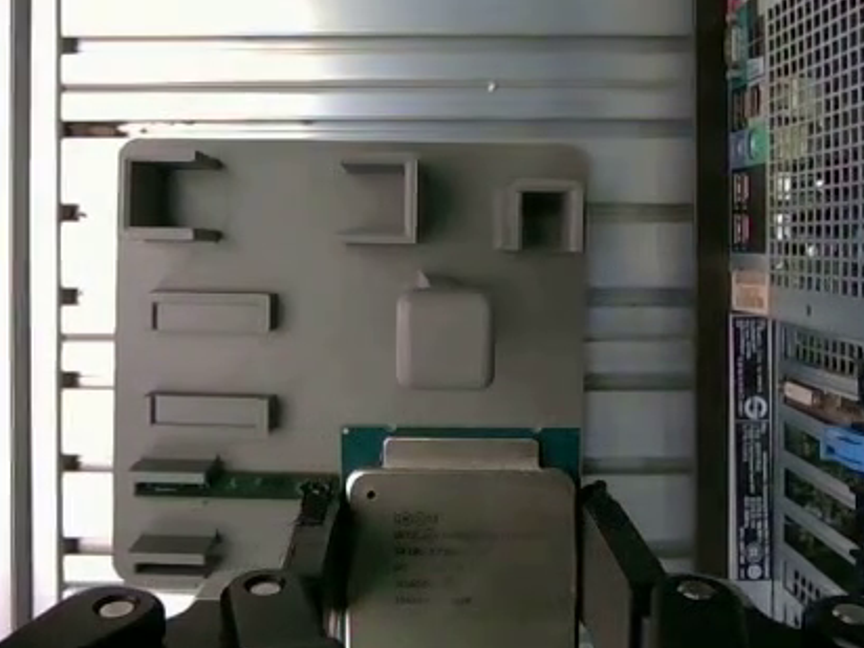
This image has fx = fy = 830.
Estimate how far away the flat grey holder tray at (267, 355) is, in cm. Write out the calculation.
True span ≈ 21.8 cm
Edge pixels: (115, 362), (585, 374)
Span in the image = √((585 − 115)² + (374 − 362)²) = 470 px
Distance from the camera = focal length × true span / span in the image = 830 × 21.8 / 470 = 38.5 cm
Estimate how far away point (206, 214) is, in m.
0.387
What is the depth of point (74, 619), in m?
0.097
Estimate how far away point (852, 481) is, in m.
0.303
